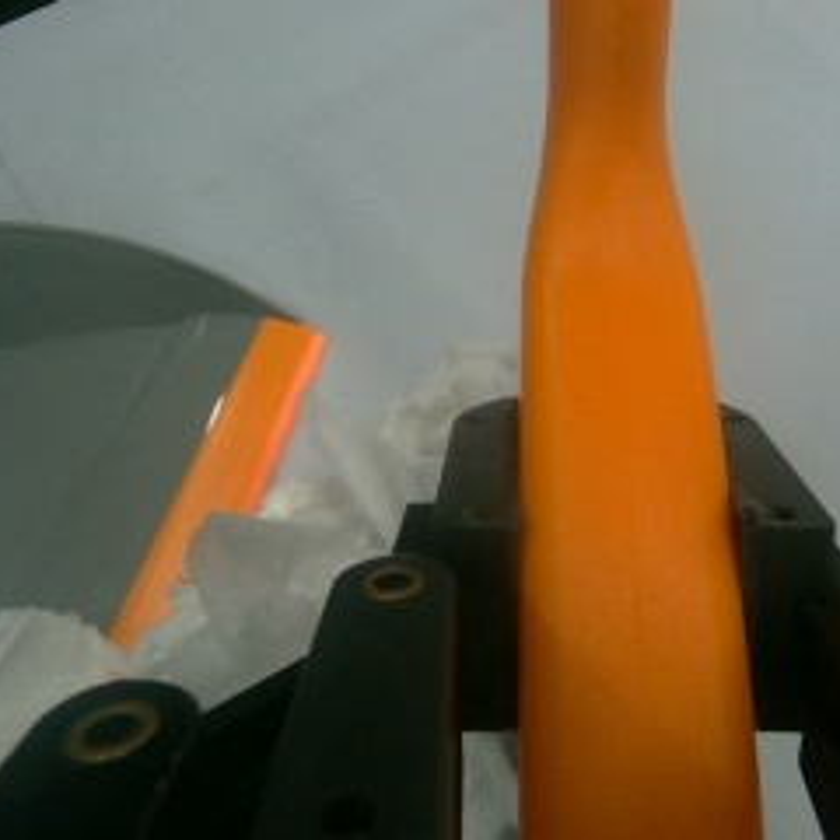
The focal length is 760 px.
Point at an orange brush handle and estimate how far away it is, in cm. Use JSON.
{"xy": [638, 712], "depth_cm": 7.0}
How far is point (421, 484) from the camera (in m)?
0.175
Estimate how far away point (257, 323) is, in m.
0.204
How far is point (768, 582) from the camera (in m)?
0.076
